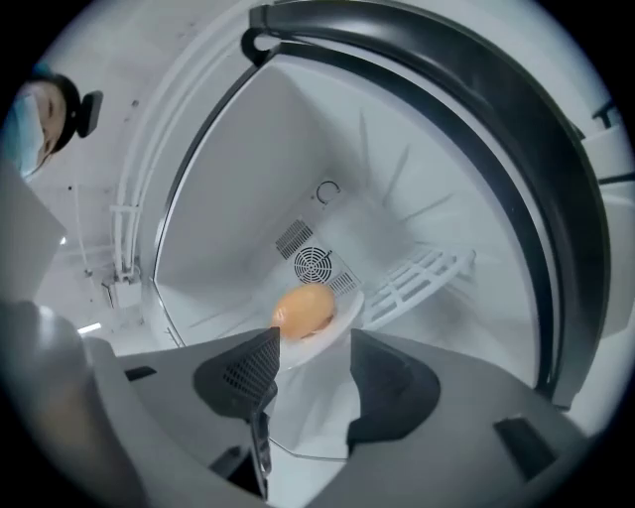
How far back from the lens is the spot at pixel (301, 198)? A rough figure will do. About 30 cm.
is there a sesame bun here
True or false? False.
